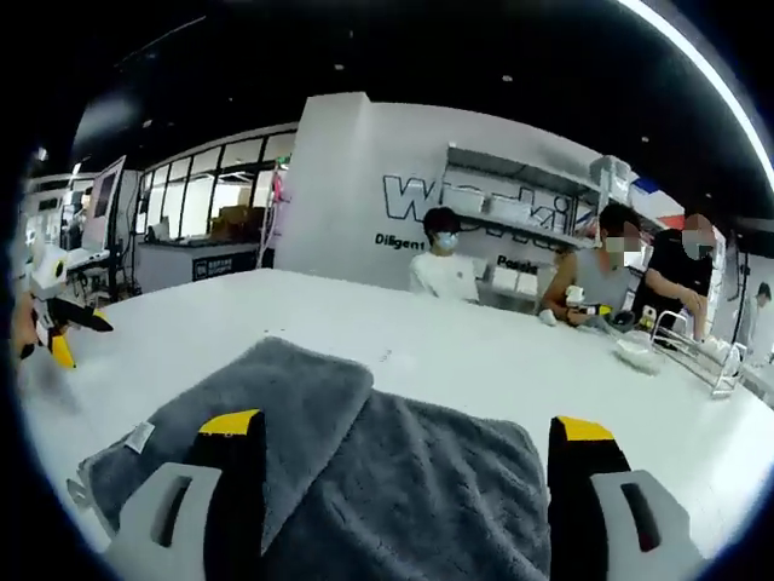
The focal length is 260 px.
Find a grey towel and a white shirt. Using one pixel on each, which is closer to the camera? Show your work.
Grey towel: pixel (391, 487), depth ≈ 16.6 cm
White shirt: pixel (444, 277), depth ≈ 148.8 cm
Compare the depths: 16.6 < 148.8
Closer: grey towel
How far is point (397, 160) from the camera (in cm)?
239.8
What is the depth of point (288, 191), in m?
2.37
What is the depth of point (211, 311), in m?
0.45
